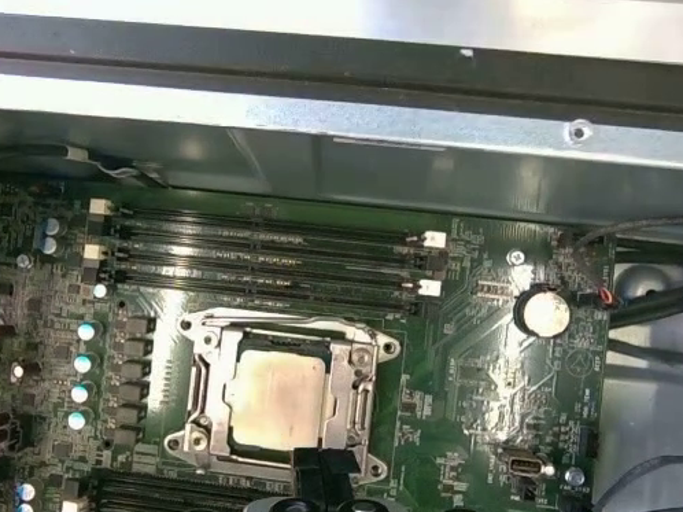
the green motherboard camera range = 24.8 cm
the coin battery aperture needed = 2.4 cm
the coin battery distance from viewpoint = 24.1 cm
